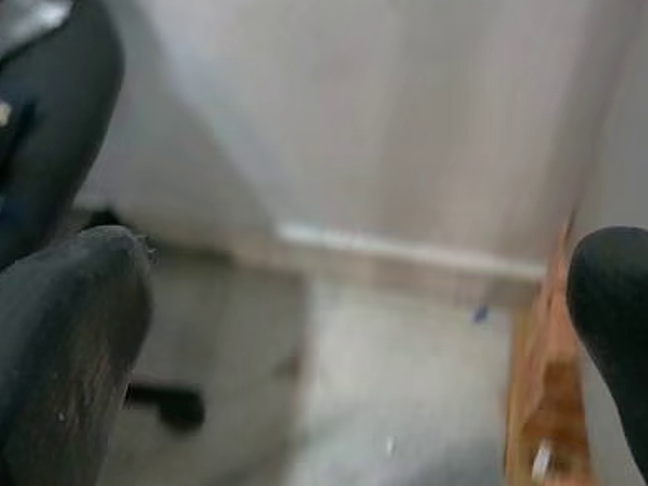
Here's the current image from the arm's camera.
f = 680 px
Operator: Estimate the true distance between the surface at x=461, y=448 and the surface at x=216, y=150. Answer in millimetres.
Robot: 481
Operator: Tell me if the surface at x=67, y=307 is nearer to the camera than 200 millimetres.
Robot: Yes
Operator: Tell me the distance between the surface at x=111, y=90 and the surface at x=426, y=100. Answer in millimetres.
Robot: 335
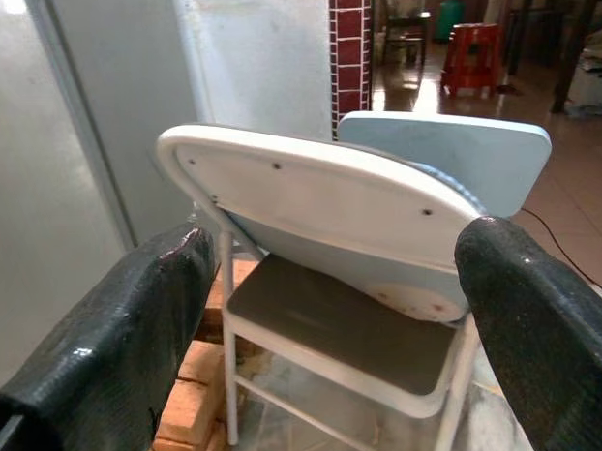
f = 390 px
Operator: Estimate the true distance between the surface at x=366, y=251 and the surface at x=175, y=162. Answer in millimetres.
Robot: 259
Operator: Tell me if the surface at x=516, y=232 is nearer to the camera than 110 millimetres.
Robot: Yes
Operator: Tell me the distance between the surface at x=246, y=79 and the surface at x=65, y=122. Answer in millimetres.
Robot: 440
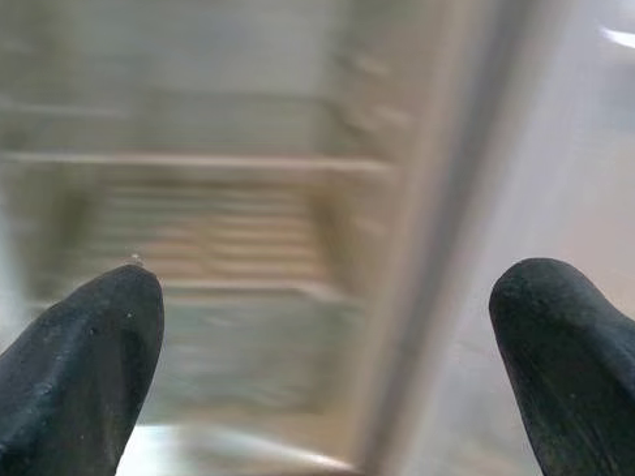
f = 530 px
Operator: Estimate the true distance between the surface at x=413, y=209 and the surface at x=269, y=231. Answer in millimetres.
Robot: 276
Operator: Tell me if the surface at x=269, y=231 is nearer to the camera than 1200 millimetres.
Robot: Yes
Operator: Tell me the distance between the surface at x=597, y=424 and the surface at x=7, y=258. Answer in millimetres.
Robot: 502
